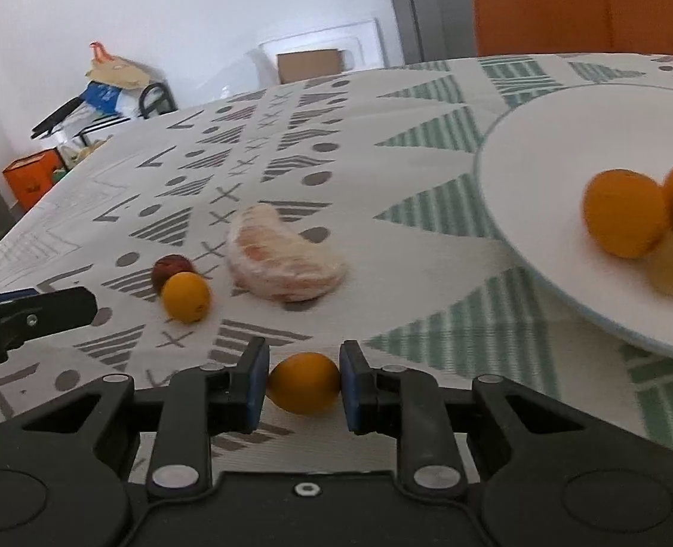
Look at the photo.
### the depth at the small orange fruit at [304, 383]?
[A] 125 mm [B] 189 mm
A

### Of pixel [423, 445] and pixel [481, 319], which has the smaller depth?
[A] pixel [481, 319] [B] pixel [423, 445]
B

### which one closer to camera, pixel [670, 326] or the white plate at [526, 181]?
[A] the white plate at [526, 181] [B] pixel [670, 326]
B

### How far is it from pixel [423, 445] over to the white plate at [526, 181]?
[A] 168 mm [B] 118 mm
A

### Give me the depth of pixel [488, 263].
[A] 290 mm [B] 197 mm
B

### How far does pixel [380, 266] lie from the point of view of this shot?
[A] 972 mm [B] 587 mm [C] 214 mm [D] 355 mm
C

### Does pixel [582, 148] sit beyond the 100 mm mark from the camera?
[A] No [B] Yes
B

### What depth would a depth sensor at the camera report for pixel [460, 229]?
[A] 308 mm [B] 155 mm [C] 435 mm [D] 218 mm
D

